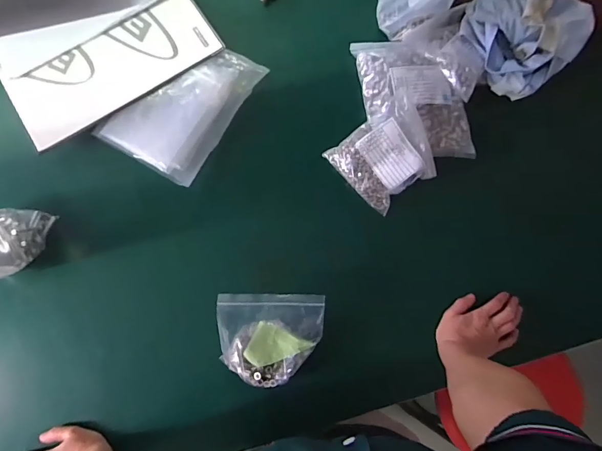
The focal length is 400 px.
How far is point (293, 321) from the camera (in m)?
0.539
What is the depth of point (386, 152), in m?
0.599
